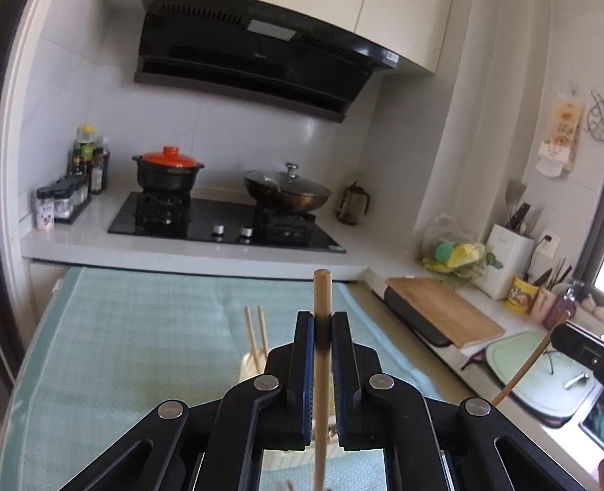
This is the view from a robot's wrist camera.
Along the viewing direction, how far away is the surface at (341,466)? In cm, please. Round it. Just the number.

37

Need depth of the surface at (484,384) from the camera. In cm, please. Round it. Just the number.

52

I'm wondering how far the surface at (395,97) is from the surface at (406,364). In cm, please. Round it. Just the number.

111

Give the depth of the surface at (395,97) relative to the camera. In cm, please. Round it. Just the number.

121

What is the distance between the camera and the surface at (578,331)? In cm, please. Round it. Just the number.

14

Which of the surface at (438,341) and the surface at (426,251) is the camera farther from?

surface at (426,251)

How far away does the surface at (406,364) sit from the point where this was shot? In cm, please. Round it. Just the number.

63

